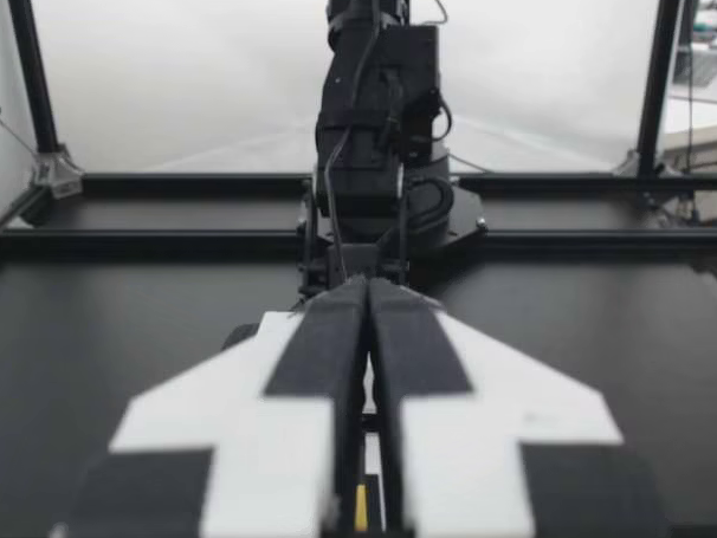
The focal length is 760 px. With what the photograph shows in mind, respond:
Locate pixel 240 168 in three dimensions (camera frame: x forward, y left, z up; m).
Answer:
(1.027, 0.159, 0.137)

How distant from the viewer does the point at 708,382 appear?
1.851 ft

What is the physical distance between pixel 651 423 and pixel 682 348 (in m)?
0.107

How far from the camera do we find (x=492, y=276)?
2.360ft

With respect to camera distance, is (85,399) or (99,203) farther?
(99,203)

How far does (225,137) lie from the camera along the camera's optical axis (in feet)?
3.298

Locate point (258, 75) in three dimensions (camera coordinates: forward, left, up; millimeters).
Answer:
(976, 129, 251)

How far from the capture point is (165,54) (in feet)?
3.060

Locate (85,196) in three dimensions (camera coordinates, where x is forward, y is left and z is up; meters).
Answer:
(0.916, 0.328, 0.087)

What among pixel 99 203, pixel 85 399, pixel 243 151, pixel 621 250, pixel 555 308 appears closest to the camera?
pixel 85 399

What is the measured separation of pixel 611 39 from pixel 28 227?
686mm

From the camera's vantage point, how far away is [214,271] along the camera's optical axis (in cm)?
74.1

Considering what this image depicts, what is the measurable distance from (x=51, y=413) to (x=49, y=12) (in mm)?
529

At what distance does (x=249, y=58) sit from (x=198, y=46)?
64mm

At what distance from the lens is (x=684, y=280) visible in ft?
2.310

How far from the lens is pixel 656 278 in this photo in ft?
2.321

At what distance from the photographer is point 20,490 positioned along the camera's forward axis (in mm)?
486

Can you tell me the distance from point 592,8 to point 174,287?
56.6cm

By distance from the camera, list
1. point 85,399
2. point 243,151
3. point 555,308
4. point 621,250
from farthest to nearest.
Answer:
point 243,151 → point 621,250 → point 555,308 → point 85,399

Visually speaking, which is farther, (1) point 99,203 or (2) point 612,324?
(1) point 99,203

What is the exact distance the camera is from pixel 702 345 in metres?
0.608

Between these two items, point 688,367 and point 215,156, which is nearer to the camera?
point 688,367

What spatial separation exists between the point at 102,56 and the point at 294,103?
0.800ft
